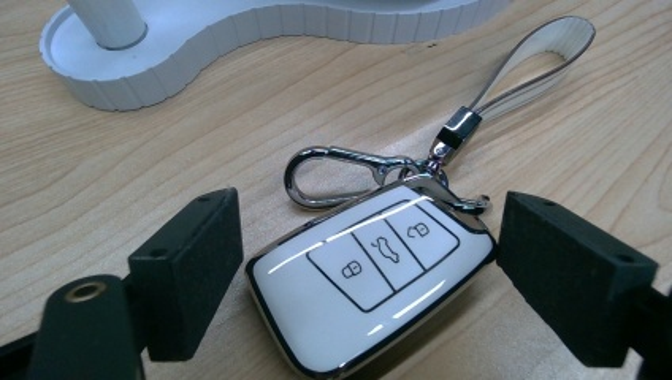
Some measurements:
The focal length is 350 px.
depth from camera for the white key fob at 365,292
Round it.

about 9 centimetres

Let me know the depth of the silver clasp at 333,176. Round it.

about 13 centimetres

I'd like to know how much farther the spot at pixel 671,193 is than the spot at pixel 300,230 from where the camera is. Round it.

about 3 centimetres

